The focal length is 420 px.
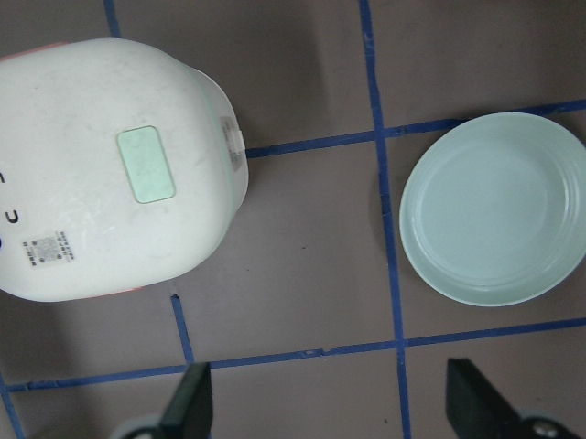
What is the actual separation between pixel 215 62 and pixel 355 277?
0.27 metres

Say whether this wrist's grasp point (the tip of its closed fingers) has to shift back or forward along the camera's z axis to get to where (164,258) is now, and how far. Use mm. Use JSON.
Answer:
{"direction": "forward", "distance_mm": 117}

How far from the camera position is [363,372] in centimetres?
50.0

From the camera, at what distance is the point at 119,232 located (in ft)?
0.88

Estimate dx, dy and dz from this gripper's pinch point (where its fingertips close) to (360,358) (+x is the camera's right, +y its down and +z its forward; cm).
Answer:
(6.1, 10.7, 33.6)

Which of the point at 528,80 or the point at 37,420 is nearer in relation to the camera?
the point at 528,80

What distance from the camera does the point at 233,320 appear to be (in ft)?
1.60

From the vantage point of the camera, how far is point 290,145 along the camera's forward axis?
437 mm

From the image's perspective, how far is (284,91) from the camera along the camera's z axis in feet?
1.39

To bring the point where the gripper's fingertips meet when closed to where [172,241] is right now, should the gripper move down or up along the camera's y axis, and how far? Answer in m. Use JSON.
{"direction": "up", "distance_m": 0.044}

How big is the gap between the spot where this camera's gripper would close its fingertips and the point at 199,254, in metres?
0.15

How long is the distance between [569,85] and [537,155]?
0.07 m

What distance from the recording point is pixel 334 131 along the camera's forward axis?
1.419 feet

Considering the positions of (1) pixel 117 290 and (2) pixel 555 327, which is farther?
(2) pixel 555 327

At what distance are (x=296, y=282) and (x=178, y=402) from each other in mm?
354

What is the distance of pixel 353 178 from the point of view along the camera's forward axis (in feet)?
1.46

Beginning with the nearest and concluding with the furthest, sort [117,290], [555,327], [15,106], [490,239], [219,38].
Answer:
[15,106] < [117,290] < [219,38] < [490,239] < [555,327]

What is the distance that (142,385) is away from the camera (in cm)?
51.0

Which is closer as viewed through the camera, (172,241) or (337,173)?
(172,241)

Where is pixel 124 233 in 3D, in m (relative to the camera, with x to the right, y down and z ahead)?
(-0.111, 0.011, 0.270)

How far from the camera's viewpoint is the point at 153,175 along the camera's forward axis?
261mm

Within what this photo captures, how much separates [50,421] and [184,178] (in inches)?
17.74

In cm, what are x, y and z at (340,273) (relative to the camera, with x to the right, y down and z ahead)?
(4.6, 6.4, 47.0)

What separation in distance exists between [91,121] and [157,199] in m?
0.06

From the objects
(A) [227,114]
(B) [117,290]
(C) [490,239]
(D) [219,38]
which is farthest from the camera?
(C) [490,239]

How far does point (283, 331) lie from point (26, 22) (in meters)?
0.42

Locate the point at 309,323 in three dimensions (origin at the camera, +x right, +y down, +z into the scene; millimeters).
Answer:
(13, 123, 486)
